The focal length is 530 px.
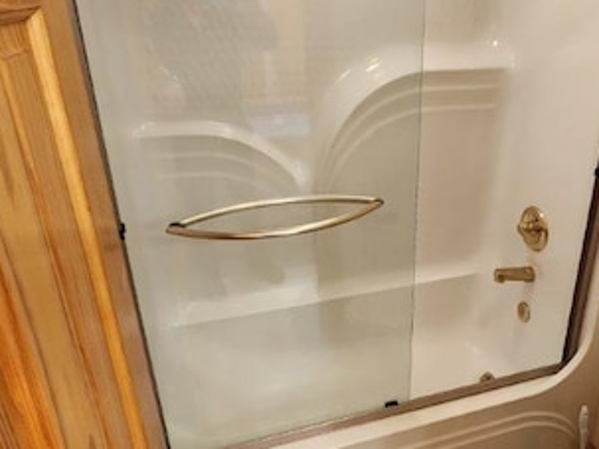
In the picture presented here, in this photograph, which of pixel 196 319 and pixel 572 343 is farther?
pixel 196 319

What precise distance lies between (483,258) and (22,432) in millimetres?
1885

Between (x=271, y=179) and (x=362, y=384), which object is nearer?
(x=362, y=384)

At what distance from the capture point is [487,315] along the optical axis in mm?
1995

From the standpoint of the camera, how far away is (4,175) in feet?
1.44

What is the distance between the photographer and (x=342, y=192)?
72.0 inches

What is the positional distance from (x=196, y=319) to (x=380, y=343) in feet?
2.01

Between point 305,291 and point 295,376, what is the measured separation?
365 mm

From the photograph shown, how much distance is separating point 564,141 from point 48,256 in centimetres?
144

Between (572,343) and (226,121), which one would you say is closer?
(572,343)

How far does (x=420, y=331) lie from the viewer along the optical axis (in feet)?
6.86

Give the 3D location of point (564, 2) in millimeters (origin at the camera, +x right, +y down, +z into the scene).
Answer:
(790, -663, 1423)

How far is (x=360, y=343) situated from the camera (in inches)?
68.8

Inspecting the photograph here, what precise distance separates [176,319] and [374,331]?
62 centimetres

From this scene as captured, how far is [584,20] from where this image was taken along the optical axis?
1.33 m

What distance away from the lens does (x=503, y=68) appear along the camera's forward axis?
5.92 feet

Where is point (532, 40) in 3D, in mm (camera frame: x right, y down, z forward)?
(789, -623, 1636)

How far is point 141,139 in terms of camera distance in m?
1.71

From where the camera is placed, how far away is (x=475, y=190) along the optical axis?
1997 millimetres

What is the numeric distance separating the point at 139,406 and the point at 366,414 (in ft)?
2.48

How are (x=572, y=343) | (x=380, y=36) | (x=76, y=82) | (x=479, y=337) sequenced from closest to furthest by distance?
(x=76, y=82), (x=572, y=343), (x=380, y=36), (x=479, y=337)

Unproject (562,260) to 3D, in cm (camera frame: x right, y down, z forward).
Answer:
(83, 11, 153)

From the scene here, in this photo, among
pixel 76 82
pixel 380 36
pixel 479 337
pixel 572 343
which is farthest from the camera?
pixel 479 337
